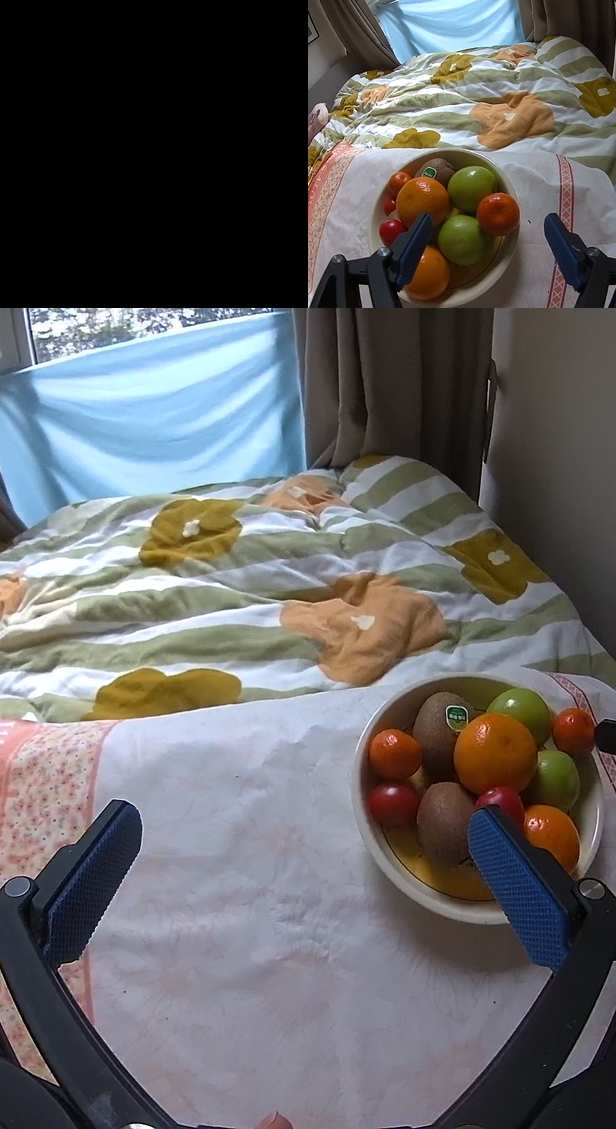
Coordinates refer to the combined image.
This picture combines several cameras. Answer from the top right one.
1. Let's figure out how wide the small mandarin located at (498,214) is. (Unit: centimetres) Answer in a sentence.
The small mandarin located at (498,214) is approximately 3.8 cm in width.
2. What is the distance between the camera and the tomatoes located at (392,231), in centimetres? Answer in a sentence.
From the lens, the tomatoes located at (392,231) is about 14.4 cm away.
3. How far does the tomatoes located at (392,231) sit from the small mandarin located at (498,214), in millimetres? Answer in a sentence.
The tomatoes located at (392,231) lies at a distance from the small mandarin located at (498,214) of about 103 mm.
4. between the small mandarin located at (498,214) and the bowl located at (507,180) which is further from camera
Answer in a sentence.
Looking at the small mandarin located at (498,214) and the bowl located at (507,180), the one further back is the bowl.
